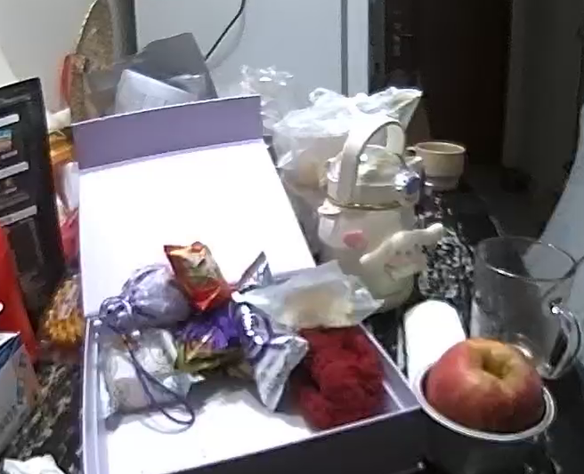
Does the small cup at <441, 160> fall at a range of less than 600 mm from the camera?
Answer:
No.
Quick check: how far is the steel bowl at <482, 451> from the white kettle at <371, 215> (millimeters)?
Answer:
254 mm.
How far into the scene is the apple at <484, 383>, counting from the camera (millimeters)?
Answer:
308 mm.
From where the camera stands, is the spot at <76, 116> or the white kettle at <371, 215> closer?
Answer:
The white kettle at <371, 215>.
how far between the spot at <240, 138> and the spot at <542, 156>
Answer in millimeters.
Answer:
3182 mm.
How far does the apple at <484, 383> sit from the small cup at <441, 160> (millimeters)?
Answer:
661 mm.
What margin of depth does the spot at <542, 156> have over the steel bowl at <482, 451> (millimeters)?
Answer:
3020 mm.
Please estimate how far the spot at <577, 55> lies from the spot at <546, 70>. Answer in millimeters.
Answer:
416 mm.
